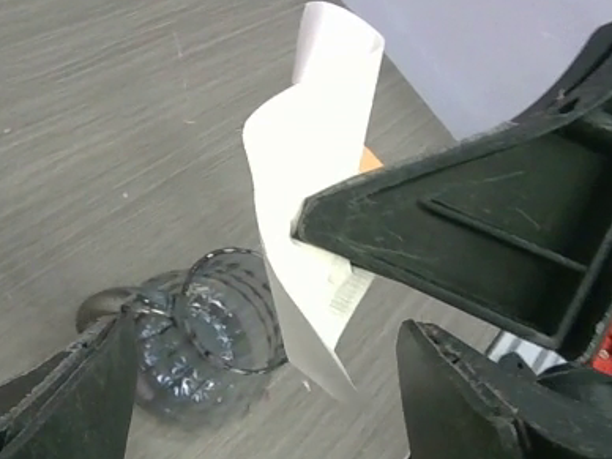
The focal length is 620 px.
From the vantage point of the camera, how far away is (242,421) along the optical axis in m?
0.417

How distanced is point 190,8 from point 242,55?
0.063 meters

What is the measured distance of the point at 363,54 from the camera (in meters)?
0.185

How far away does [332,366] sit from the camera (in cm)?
19.2

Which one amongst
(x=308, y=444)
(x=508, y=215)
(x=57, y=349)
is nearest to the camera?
(x=508, y=215)

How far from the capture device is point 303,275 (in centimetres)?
18.3

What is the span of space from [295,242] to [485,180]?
0.186 feet

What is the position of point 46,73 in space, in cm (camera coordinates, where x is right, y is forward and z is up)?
(-19.5, 46.3, 11.7)

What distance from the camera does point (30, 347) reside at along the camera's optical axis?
14.50 inches

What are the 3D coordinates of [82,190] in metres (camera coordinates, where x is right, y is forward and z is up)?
(-0.158, 0.435, 0.028)

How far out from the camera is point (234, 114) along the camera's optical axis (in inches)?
21.34

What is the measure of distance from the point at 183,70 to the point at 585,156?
42.0 cm

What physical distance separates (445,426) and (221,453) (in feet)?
1.054

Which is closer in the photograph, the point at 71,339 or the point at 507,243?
the point at 507,243

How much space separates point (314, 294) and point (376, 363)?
330 millimetres

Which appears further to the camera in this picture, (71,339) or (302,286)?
(71,339)

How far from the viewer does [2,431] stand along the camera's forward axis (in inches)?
3.05

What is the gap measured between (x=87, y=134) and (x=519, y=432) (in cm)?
43.4

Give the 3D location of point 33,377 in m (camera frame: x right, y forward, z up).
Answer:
(-0.045, 0.100, -0.025)

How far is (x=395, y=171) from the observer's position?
0.586ft

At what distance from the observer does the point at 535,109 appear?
7.77 inches

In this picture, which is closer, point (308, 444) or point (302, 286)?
point (302, 286)

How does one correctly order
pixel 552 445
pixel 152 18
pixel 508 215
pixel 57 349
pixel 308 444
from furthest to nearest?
pixel 152 18, pixel 308 444, pixel 57 349, pixel 508 215, pixel 552 445
